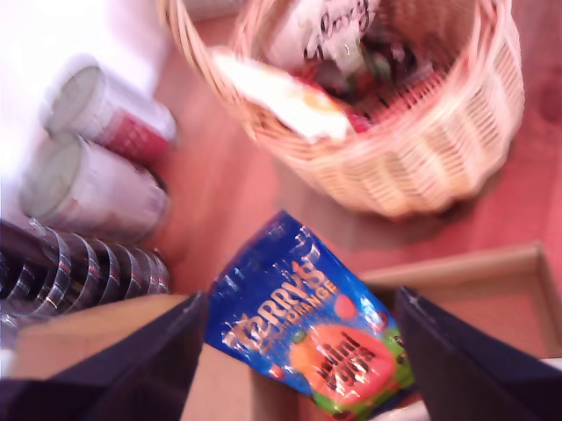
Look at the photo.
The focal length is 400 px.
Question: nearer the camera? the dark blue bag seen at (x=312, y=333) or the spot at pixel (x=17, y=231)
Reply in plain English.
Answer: Depth-wise, of the dark blue bag seen at (x=312, y=333) and the spot at pixel (x=17, y=231), the nearer is the dark blue bag seen at (x=312, y=333).

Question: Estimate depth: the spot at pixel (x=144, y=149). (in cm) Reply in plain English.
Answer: Seen from the camera, the spot at pixel (x=144, y=149) lies at a depth of 48.7 centimetres.

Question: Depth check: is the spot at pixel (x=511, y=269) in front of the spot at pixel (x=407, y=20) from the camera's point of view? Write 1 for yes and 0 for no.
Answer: 1

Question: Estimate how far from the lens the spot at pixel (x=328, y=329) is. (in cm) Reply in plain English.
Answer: From the viewpoint of this photo, the spot at pixel (x=328, y=329) is 26.9 centimetres away.

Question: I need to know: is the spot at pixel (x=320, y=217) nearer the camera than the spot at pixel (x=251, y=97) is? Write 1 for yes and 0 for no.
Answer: 0

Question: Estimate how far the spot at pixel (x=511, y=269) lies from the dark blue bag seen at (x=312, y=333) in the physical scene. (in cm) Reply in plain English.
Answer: distance from the dark blue bag seen at (x=312, y=333) to the spot at pixel (x=511, y=269) is roughly 14.0 centimetres

